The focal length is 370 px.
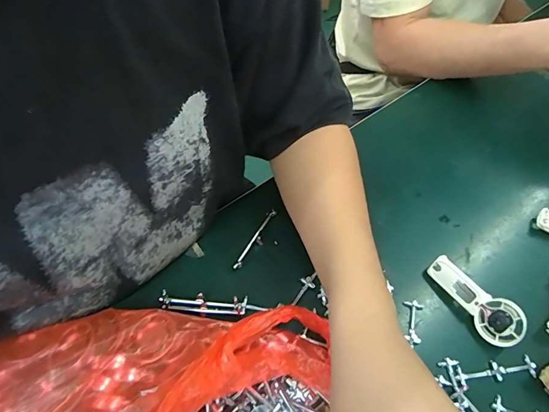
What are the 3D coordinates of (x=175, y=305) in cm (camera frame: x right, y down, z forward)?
(-8.8, 8.9, 34.2)

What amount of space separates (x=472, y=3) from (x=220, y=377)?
0.66 metres

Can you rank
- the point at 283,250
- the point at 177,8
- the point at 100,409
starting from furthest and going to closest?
1. the point at 283,250
2. the point at 100,409
3. the point at 177,8

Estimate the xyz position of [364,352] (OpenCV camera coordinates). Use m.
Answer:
(0.054, 0.088, 0.223)

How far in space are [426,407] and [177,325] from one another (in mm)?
188

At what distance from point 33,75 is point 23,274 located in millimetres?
132

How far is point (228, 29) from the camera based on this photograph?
0.24 m

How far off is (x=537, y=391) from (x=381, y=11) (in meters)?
0.49

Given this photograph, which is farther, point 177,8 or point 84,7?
point 177,8

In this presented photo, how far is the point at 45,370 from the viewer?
0.29m

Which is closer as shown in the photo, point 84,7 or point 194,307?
point 84,7

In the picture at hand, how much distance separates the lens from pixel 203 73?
9.87 inches

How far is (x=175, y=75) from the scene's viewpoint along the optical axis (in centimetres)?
23.6

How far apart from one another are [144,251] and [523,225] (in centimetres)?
39.7

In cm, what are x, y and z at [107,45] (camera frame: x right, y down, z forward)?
(-8.6, -8.2, 19.7)

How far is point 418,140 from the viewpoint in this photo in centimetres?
46.1

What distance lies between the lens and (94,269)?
29.4 cm

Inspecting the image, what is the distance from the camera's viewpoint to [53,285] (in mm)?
269

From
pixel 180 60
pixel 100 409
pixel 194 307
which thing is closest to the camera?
pixel 180 60

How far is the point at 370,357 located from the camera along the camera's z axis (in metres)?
0.22

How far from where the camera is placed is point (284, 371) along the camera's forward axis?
294mm

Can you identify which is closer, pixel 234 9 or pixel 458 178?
pixel 234 9
